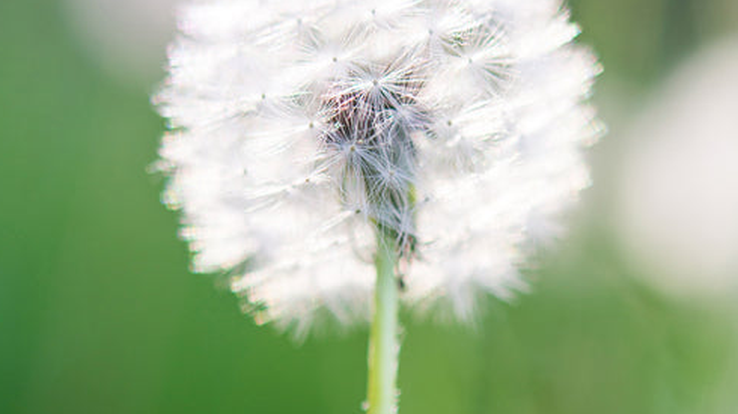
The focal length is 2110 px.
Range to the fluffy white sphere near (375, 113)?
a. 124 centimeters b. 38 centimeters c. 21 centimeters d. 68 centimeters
c.
